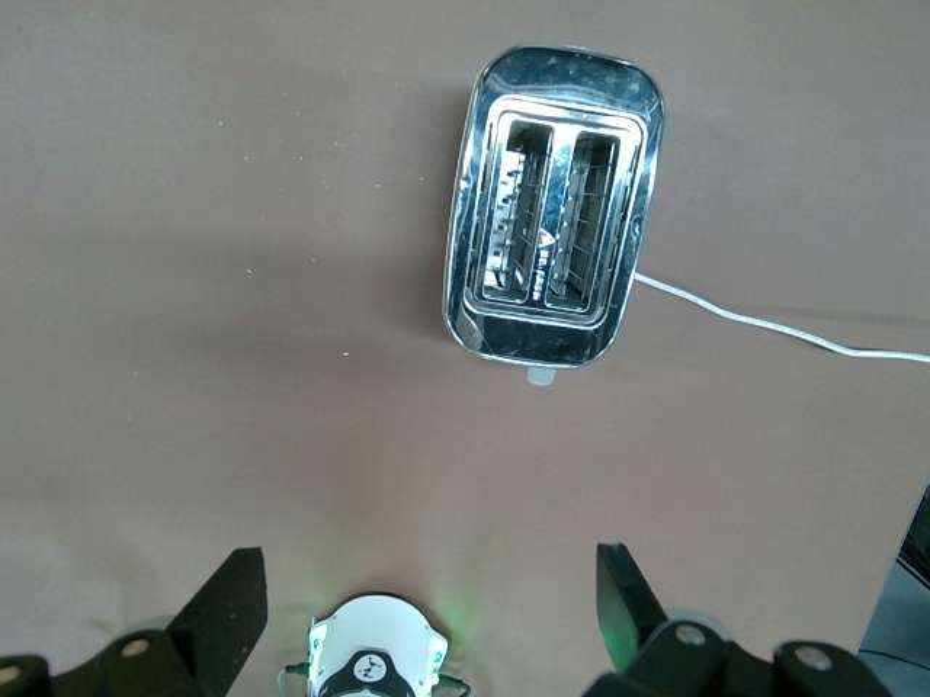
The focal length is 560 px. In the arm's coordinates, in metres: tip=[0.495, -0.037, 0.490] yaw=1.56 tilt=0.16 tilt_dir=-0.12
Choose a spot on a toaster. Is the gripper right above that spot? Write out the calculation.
Toaster: at (552, 204)
Going straight down, the gripper lands at: (457, 322)
Gap right in the picture ≈ 0.075 m
Gap up in the picture ≈ 0.094 m
Picture right, in the arm's axes = (cos(yaw), sin(yaw)) = (cos(1.56), sin(1.56)) = (0.011, 1.000)
Picture up, in the arm's axes = (-sin(yaw), cos(yaw)) = (-1.000, 0.011)
Move = gap right · picture right + gap up · picture up = 0.075 · (0.011, 1.000) + 0.094 · (-1.000, 0.011) = (-0.093, 0.076) m
Goal = tip + move = (0.495, -0.037) + (-0.093, 0.076) = (0.402, 0.039) m
Distance to move = √((-0.093)² + 0.076²) = 0.120 m
Lined up (within 0.02 m)? 0.120 ≥ 0.02, so no
